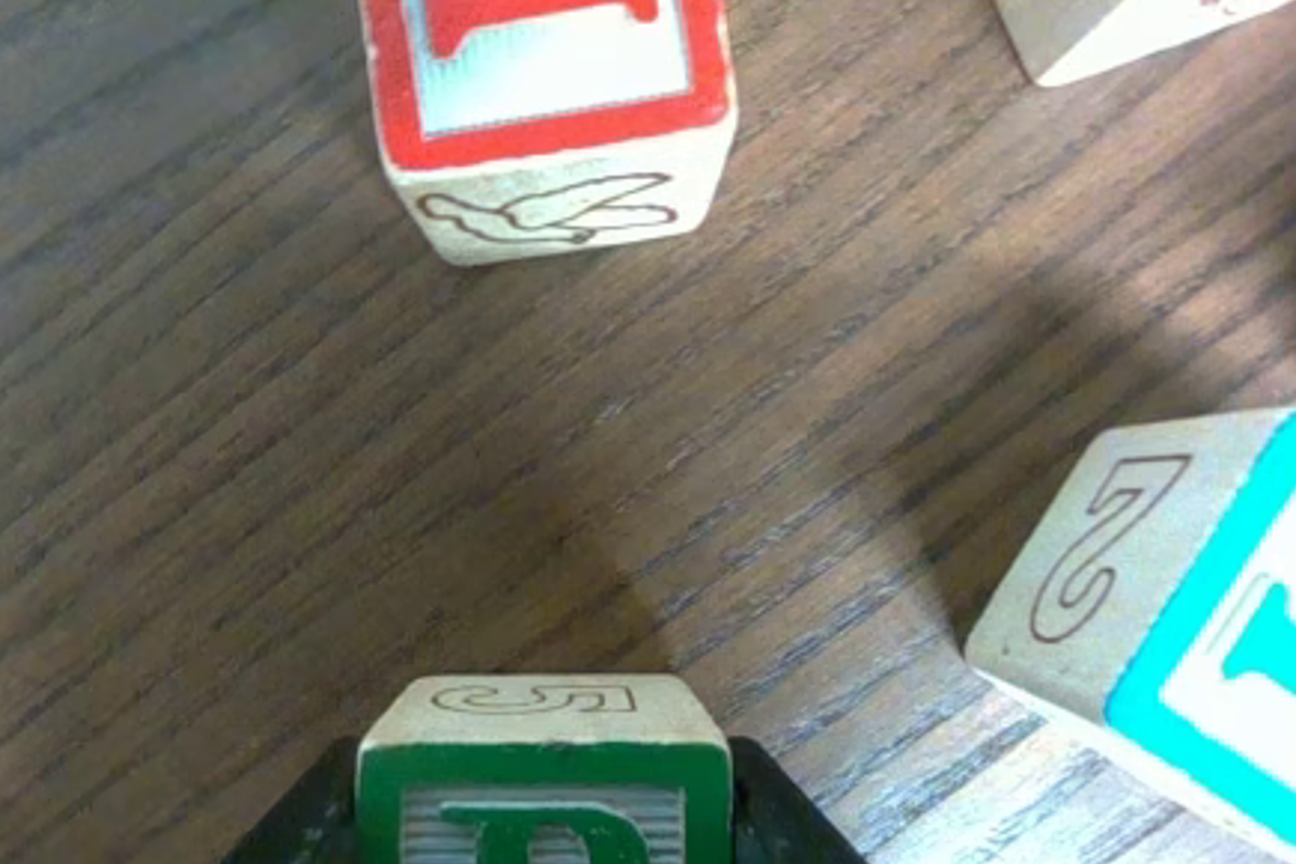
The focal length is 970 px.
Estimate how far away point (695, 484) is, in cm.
10.7
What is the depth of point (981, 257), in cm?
10.6
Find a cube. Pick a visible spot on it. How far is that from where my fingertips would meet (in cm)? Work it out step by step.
Where the fingertips would meet: at (518, 796), depth ≈ 9.5 cm
Cube: at (543, 22), depth ≈ 8.0 cm
Forward = object depth − fingertip depth = 8.0 − 9.5 = -1.5 cm
Right of the fingertips ≈ 0.2 cm
Down from the fingertips ≈ -6.9 cm
Straight-line distance = √(forward² + right² + down²) = √((-1.5)² + 0.2² + (-6.9)²) = 7.1 cm
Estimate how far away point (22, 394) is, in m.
0.112
